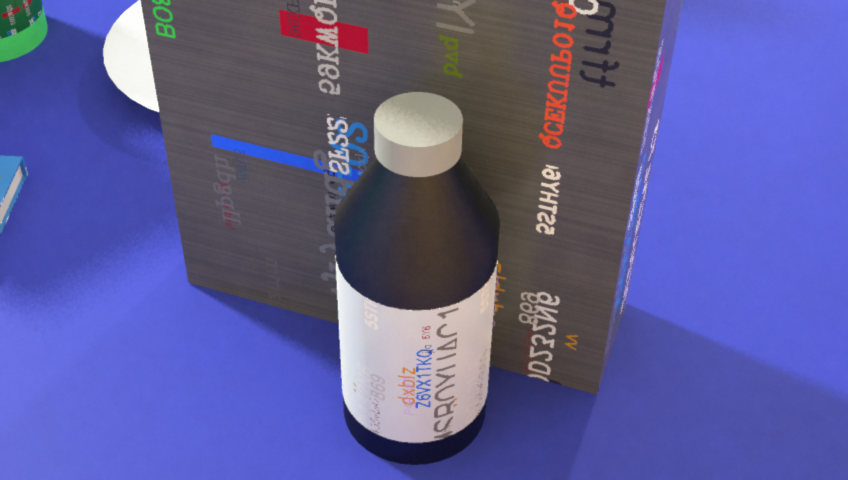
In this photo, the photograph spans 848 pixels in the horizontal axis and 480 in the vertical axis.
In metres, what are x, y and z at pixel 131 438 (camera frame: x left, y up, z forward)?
(0.121, -0.082, 0.506)

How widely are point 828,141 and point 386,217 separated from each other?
1.078ft

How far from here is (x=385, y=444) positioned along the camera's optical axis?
1.616 ft

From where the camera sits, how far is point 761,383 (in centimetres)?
53.2

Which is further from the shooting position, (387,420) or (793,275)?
(793,275)

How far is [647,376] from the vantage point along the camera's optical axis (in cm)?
53.4

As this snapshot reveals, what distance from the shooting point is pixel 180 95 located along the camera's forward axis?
1.609 feet

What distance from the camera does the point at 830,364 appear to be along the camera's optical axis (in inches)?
21.26

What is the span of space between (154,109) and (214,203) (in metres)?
0.135

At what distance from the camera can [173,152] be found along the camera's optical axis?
51.4cm

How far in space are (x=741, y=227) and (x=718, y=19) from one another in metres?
0.184

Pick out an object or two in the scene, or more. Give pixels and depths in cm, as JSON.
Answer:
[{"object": "bottle", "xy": [416, 287], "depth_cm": 42.6}]

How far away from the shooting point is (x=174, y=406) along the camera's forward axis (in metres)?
0.518

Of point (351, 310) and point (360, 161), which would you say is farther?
point (360, 161)

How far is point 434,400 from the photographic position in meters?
0.471

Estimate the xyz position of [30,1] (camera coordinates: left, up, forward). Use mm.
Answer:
(221, 134, 689)

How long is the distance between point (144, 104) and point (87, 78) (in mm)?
61

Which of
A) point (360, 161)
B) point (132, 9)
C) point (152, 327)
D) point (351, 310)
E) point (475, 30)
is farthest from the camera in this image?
point (132, 9)
